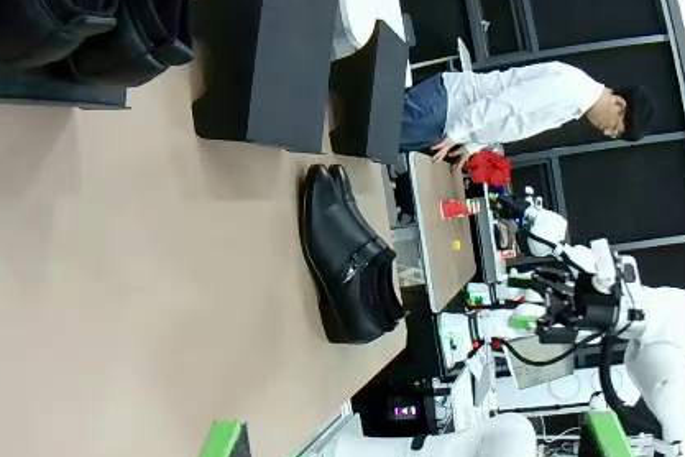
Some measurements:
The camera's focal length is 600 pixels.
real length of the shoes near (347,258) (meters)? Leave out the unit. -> 0.267
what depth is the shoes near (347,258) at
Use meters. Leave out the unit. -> 0.839
